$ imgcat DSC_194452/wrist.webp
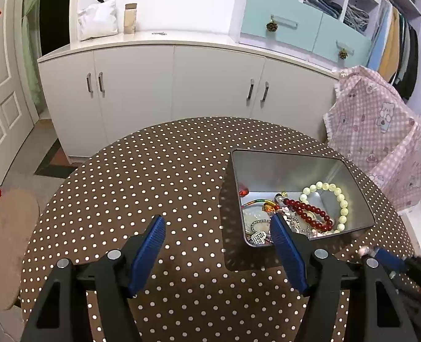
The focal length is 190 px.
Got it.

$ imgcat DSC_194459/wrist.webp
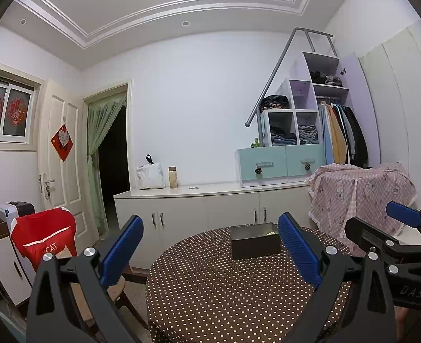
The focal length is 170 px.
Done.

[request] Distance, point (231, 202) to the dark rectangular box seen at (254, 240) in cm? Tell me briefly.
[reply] Best guess: 74.5 cm.
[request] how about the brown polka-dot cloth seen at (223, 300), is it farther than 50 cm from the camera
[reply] no
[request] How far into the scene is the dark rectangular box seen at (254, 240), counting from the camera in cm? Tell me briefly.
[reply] Somewhere near 43.0 cm.
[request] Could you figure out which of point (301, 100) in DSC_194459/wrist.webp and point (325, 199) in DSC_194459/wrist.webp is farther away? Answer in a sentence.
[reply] Point (301, 100) in DSC_194459/wrist.webp is the more distant one.
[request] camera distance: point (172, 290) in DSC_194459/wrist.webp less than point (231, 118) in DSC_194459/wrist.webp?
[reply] yes
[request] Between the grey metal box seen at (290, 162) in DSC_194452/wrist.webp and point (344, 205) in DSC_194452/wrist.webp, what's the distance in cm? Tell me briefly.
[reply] Around 8.2 cm.
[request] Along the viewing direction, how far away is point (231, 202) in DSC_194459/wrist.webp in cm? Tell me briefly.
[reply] Depth: 117.4 cm.
